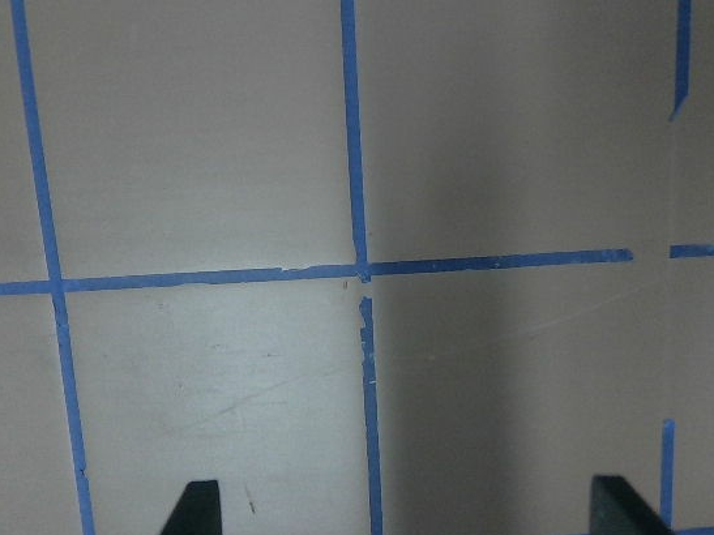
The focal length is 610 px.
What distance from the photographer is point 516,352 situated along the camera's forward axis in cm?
47.7

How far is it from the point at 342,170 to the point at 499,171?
11.8cm

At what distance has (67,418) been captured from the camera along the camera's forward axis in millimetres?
485

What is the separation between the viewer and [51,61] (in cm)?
44.3

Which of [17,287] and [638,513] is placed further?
[17,287]

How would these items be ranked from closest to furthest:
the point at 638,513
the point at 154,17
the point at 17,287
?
the point at 638,513
the point at 154,17
the point at 17,287

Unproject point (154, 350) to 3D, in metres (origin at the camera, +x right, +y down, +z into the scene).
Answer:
(-0.160, 0.066, 0.477)

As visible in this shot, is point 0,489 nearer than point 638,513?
No

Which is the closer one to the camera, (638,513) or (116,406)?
(638,513)

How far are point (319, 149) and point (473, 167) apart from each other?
0.116 m

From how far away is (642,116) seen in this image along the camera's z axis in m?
0.449

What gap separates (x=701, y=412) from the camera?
484 mm

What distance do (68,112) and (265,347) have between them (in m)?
0.229

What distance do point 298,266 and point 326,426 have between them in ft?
0.432

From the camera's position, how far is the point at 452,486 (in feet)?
1.623

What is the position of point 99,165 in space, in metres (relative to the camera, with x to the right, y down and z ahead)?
(-0.193, -0.077, 0.455)

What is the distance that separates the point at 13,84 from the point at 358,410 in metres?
0.359

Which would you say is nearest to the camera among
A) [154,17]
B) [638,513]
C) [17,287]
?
[638,513]

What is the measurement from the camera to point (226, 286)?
46.9cm

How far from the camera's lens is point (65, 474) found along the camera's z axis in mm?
493

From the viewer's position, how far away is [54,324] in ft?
1.553

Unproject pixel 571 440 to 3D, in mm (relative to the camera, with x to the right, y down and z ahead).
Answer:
(173, 140, 488)

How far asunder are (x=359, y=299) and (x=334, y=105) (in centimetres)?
14.8
